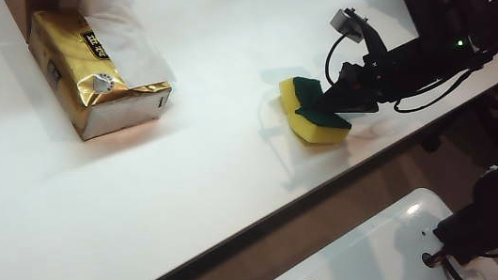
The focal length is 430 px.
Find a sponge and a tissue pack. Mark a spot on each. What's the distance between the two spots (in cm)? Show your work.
Sponge: pixel (315, 126), depth ~ 54.2 cm
Tissue pack: pixel (94, 94), depth ~ 42.0 cm
Difference across the image ~ 24.9 cm
Depth difference = 54.2 - 42.0 = 12.2 cm
Straight-line distance = sqrt(difference across the image**2 + depth difference**2) = sqrt(24.9**2 + 12.2**2) = 27.7 cm
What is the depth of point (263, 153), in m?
0.534
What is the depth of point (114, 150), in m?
0.463
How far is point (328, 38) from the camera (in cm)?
71.4
